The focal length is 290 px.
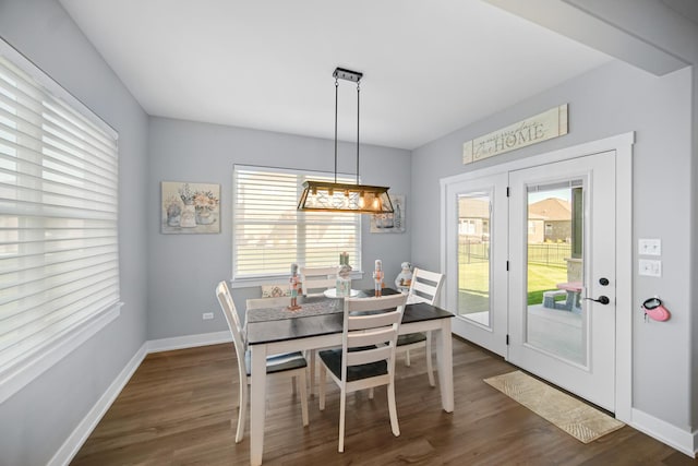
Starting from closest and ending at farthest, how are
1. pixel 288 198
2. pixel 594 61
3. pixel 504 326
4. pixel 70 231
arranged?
pixel 70 231 → pixel 594 61 → pixel 504 326 → pixel 288 198

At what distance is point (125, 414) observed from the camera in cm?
222

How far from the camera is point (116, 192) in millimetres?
2535

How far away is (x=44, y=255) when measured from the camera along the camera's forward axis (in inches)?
63.6

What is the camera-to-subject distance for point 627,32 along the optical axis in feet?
5.02

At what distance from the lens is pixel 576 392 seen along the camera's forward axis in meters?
2.49

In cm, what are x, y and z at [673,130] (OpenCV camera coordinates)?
(214, -68, 192)

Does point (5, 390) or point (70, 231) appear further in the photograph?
point (70, 231)

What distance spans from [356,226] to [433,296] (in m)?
1.95

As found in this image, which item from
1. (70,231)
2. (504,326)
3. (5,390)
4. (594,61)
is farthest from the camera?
(504,326)

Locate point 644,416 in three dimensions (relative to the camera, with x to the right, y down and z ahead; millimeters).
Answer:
(2082, 1293, 2049)

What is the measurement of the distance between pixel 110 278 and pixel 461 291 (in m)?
3.73

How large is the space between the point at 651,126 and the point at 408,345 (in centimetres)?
237

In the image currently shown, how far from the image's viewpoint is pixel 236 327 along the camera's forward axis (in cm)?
190

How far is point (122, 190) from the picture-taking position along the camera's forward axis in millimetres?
2680

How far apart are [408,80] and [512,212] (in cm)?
172

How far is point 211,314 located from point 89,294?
1.65m

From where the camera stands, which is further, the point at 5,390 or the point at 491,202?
the point at 491,202

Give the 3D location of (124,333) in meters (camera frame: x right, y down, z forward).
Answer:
(-2.09, 0.93, 2.70)

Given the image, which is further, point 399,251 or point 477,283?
point 399,251

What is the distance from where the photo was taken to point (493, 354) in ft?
10.8

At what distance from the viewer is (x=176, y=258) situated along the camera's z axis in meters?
3.45

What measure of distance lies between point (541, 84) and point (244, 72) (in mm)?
2624
